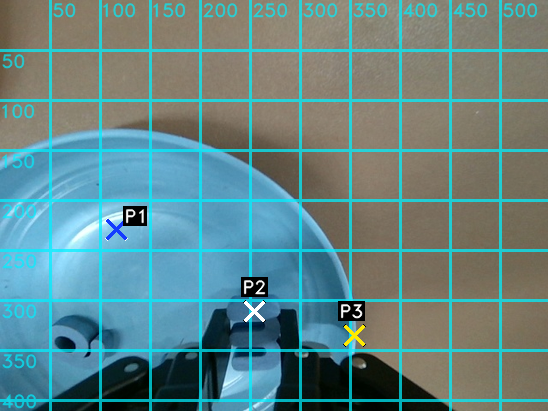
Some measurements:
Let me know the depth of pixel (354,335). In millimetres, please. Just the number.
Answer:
154
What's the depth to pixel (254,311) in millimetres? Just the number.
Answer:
146
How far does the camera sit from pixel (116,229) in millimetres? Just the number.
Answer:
163
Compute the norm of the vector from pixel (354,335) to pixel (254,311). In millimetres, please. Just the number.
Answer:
49
